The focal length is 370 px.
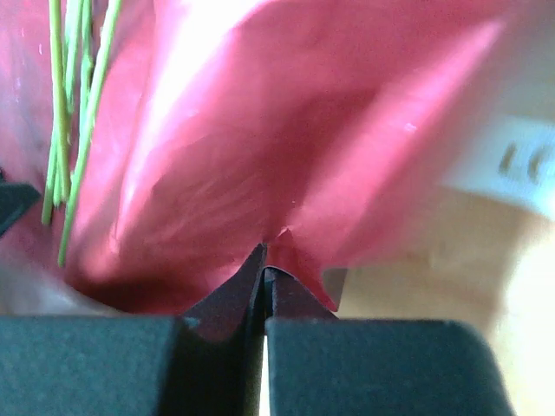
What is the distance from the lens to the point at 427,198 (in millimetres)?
126

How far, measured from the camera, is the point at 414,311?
130mm

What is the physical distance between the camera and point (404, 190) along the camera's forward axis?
0.128 m

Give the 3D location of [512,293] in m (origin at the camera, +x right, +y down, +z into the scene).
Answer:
(0.073, 0.026, 0.113)

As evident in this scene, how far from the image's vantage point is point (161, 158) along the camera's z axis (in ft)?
0.466

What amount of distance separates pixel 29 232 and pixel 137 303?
0.093 meters

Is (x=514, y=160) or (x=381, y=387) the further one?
(x=514, y=160)

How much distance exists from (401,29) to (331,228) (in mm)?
71

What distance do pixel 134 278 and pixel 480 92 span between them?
0.526 feet

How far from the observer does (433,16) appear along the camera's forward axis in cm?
11.7

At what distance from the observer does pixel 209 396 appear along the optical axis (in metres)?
0.050

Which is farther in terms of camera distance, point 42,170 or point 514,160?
point 42,170

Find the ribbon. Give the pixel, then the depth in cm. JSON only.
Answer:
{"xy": [545, 165], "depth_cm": 10.8}

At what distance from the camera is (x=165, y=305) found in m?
0.184

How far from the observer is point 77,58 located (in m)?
0.211

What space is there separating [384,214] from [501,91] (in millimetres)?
53

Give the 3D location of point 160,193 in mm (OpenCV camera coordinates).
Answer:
(-46, -6, 147)
